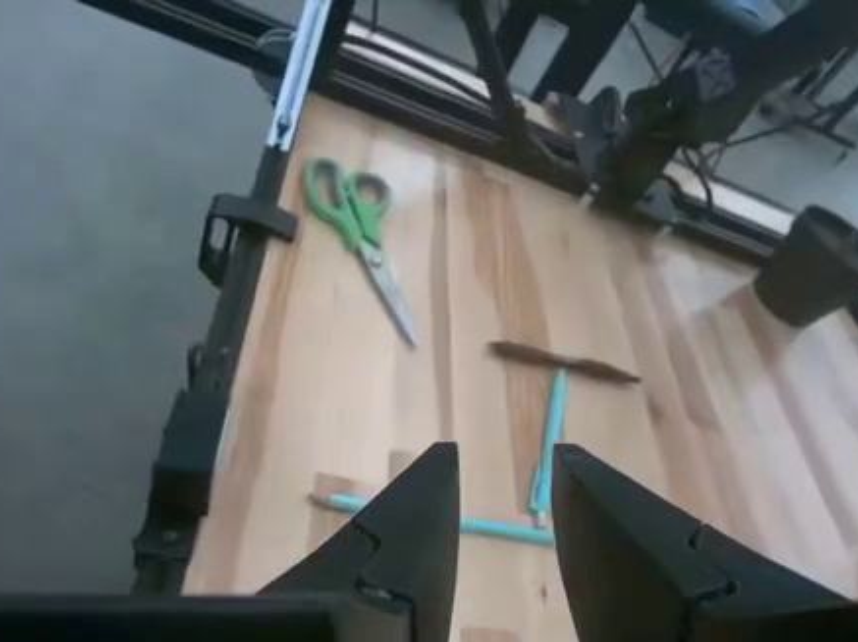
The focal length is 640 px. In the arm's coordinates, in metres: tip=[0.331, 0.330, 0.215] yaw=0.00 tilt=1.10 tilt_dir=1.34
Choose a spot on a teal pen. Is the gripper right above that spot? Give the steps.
Teal pen: at (336, 501)
Going straight down, the gripper lands: below the image
Offset right in the image ≈ 0.029 m
Offset up in the image ≈ 0.109 m
Image right, in the arm's axes = (cos(yaw), sin(yaw)) = (cos(0.00), sin(0.00)) = (1.000, 0.000)
Image up, in the arm's axes = (-sin(yaw), cos(yaw)) = (0.000, 1.000)
Move = offset right * image right + offset up * image up = 0.029 * (1.000, 0.000) + 0.109 * (0.000, 1.000) = (0.029, 0.109) m
New position = tip + move = (0.331, 0.330) + (0.029, 0.109) = (0.360, 0.439) m
Distance to move = sqrt(0.029^2 + 0.109^2) = 0.113 m
Lined up (within 0.02 m)? 0.113 >= 0.02, so no
